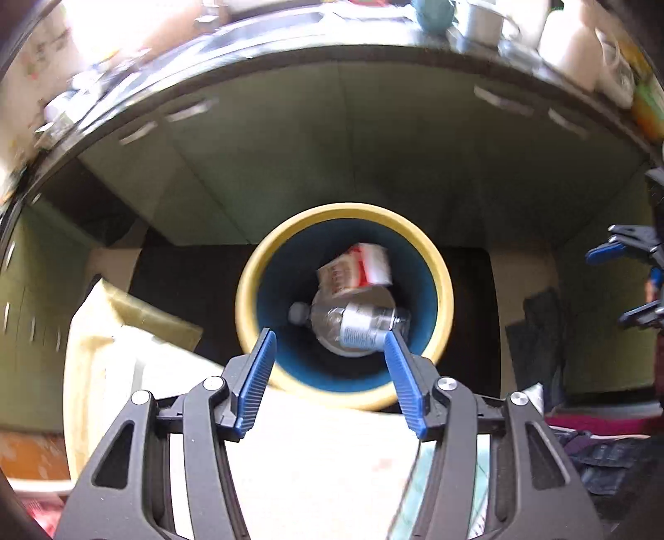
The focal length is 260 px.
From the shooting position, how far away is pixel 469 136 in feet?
1.35

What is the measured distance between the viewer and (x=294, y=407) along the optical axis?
19.2 cm

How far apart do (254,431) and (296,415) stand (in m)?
0.04

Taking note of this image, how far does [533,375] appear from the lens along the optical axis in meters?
0.69

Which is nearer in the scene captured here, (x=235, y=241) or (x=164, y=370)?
(x=164, y=370)

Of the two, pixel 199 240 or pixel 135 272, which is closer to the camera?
pixel 199 240

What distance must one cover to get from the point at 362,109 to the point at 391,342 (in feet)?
1.46

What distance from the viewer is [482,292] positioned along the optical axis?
0.84 m

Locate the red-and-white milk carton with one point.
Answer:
[357,269]

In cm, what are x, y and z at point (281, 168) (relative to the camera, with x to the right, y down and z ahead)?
(-11.5, -25.0, 57.2)

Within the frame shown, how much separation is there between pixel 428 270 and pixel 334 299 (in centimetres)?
14.8

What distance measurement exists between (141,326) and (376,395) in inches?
15.51

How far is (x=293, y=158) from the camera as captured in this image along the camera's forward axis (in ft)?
1.77

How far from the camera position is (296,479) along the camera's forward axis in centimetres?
15.8

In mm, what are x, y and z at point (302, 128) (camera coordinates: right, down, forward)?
(-54, -290, 455)

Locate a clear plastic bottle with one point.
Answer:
(357,324)

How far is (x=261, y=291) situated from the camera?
29.5cm

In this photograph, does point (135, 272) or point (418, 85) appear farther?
point (135, 272)

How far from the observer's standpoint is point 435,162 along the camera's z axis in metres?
0.50
